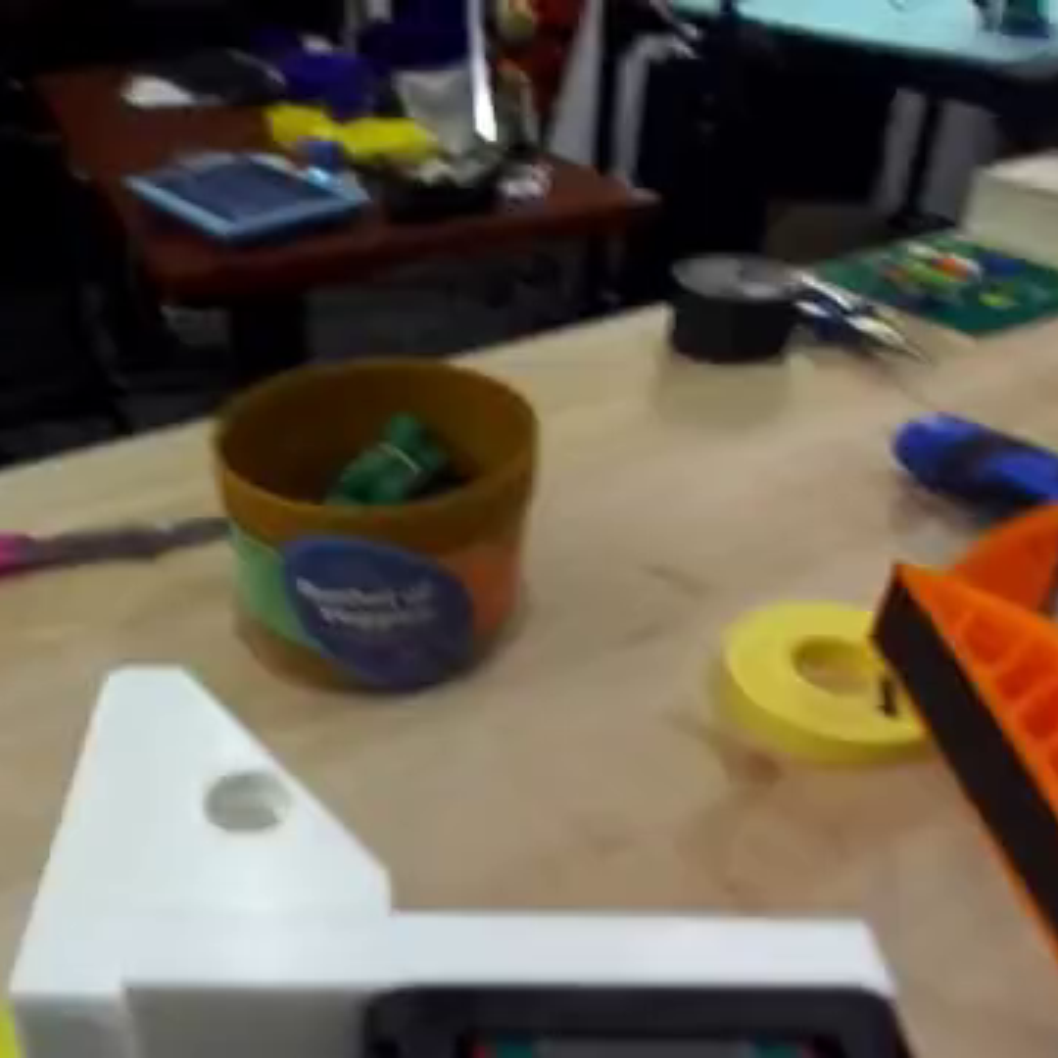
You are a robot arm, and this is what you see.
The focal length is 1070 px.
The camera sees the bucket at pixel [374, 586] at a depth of 41 cm.
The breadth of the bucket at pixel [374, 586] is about 11 cm.
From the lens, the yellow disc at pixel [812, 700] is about 41 cm away.
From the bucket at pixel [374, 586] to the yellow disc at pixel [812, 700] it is 18 cm.
